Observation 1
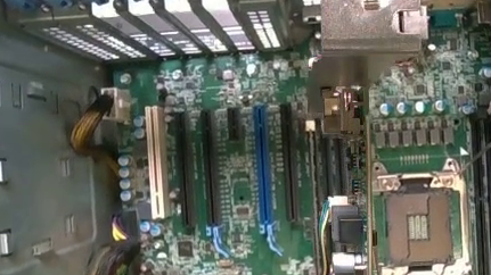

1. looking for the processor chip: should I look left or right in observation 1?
right
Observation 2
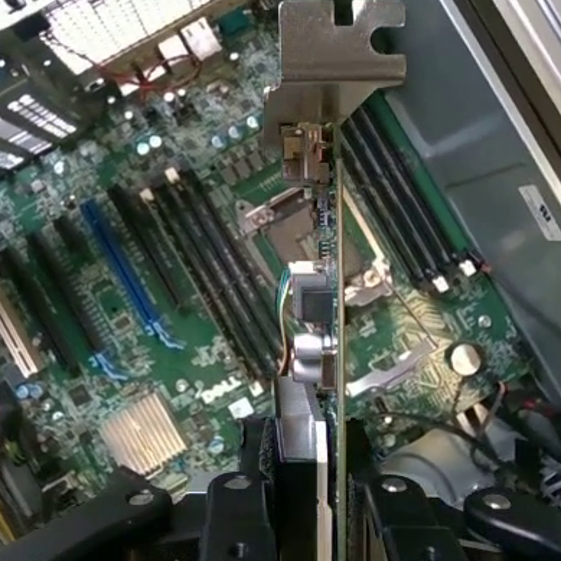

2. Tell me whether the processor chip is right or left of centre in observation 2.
left
